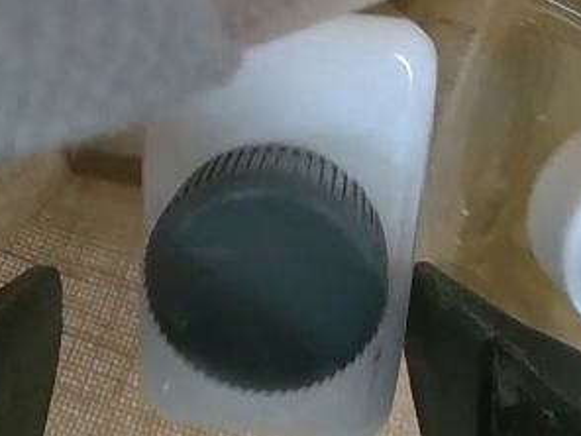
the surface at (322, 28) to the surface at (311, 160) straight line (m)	0.02
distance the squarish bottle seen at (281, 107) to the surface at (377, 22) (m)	0.02
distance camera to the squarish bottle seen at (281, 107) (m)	0.12
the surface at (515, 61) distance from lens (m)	0.12
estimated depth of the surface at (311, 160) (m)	0.11
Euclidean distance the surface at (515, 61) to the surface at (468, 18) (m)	0.01
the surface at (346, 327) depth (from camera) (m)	0.11
